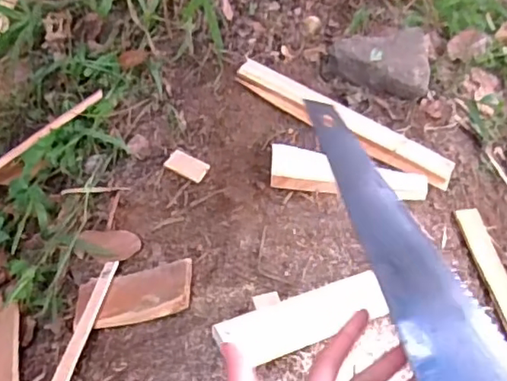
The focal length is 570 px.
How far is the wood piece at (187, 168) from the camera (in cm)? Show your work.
Endpoints: (168, 156), (205, 175)
Physical size ~ 6.9 cm
Size in the image = sqrt((205 - 168)**2 + (175 - 156)**2) = 42 px
Depth = focal length * physical size / size in the image = 570 * 6.9 / 42 = 93.6 cm
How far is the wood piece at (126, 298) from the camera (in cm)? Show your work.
Endpoints: (75, 309), (190, 284)
Physical size ~ 17.4 cm
Size in the image = sqrt((190 - 75)**2 + (309 - 284)**2) = 118 px
Depth = focal length * physical size / size in the image = 570 * 17.4 / 118 = 84.1 cm
